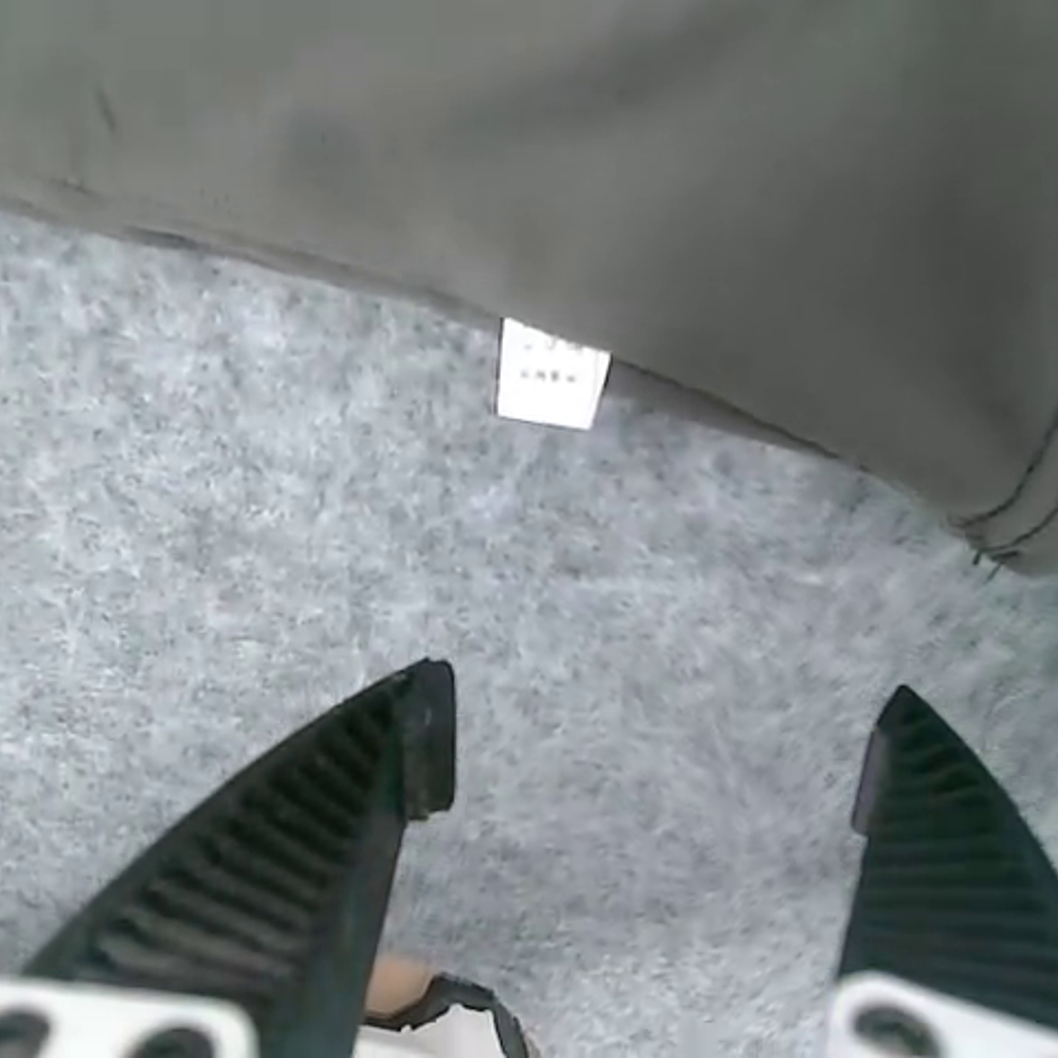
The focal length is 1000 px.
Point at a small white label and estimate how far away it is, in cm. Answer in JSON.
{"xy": [552, 371], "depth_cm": 14.9}
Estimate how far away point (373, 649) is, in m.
0.188
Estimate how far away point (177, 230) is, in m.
0.148
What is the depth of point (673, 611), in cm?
18.1
